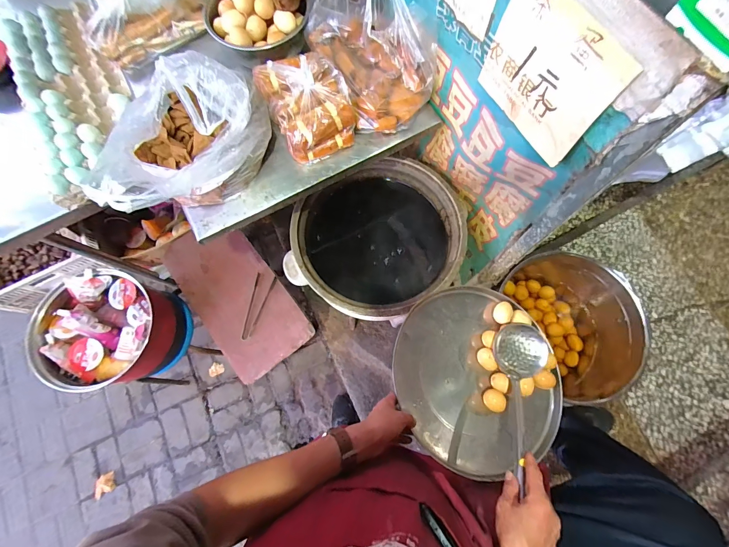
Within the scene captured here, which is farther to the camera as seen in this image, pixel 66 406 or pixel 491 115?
pixel 66 406

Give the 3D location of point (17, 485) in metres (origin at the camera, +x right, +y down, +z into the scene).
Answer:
(-1.399, 0.855, 1.311)

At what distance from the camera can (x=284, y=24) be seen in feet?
2.33

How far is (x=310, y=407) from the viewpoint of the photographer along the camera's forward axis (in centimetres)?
139.5

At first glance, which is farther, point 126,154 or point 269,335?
point 269,335

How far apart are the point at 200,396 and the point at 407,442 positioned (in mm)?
1139

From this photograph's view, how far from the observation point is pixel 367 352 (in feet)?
4.25

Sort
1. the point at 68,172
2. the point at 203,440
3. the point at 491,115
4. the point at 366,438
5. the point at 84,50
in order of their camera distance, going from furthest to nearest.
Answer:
1. the point at 203,440
2. the point at 84,50
3. the point at 68,172
4. the point at 491,115
5. the point at 366,438

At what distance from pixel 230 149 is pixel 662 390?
1.45 metres

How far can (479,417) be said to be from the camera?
68.3 cm

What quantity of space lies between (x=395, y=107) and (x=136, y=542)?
757mm

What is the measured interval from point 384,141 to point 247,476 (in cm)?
67.2

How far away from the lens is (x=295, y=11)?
2.319 ft

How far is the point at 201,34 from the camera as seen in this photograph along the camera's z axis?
2.686ft

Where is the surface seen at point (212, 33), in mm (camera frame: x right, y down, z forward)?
(-340, -535, 724)

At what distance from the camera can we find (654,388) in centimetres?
106.3

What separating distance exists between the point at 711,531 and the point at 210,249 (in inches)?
52.59

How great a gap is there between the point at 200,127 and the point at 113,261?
0.87m

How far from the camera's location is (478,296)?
77.1 centimetres

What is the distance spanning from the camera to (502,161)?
616 millimetres

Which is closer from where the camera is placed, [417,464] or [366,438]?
[366,438]

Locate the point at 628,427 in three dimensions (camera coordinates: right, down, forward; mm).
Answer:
(831, 484, 1023)

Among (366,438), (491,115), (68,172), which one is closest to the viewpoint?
(366,438)
